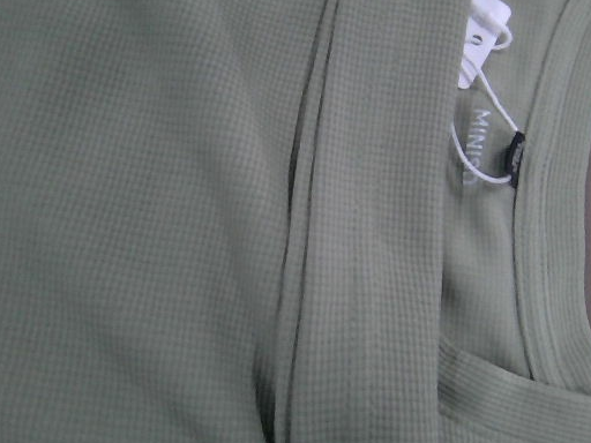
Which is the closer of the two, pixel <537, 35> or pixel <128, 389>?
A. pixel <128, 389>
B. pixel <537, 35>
A.
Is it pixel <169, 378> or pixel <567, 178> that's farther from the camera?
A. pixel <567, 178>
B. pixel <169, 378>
A.
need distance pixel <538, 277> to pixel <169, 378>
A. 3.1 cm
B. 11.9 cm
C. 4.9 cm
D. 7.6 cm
B.
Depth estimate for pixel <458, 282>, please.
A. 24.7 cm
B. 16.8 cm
B.
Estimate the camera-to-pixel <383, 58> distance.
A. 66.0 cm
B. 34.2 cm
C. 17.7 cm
C.
